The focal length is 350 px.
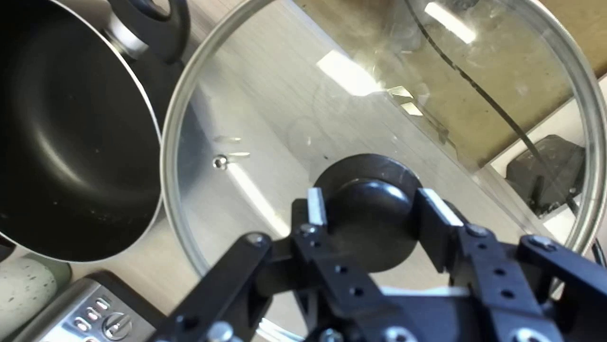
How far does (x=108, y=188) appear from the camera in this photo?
0.42m

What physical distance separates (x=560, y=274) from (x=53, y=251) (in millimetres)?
412

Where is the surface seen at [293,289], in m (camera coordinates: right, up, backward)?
(-0.004, -0.041, -0.124)

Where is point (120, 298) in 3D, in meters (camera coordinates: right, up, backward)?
(-0.248, -0.169, -0.468)

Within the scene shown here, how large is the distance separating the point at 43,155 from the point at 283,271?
42.3 cm

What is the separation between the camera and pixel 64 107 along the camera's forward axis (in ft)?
1.30

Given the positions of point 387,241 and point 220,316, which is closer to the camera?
point 220,316

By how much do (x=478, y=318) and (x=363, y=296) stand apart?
0.091 ft

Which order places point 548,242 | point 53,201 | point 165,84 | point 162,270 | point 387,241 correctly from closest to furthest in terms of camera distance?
1. point 548,242
2. point 387,241
3. point 165,84
4. point 53,201
5. point 162,270

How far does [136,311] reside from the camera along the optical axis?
473 mm

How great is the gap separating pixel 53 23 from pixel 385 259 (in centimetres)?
39.6

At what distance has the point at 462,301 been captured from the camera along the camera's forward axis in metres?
0.09

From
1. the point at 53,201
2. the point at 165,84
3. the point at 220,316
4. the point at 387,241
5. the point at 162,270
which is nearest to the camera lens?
the point at 220,316

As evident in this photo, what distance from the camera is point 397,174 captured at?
0.550ft

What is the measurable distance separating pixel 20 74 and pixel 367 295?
0.46 meters

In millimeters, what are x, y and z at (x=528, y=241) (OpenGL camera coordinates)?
(76, -23, -118)

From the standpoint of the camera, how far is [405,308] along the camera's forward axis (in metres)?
0.09

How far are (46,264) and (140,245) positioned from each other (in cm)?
13.6

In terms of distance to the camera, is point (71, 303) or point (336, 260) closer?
point (336, 260)

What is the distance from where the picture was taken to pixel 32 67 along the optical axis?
38.3 cm

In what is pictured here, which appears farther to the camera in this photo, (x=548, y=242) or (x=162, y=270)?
(x=162, y=270)

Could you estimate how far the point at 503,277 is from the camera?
0.09m

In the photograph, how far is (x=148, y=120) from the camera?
14.84 inches
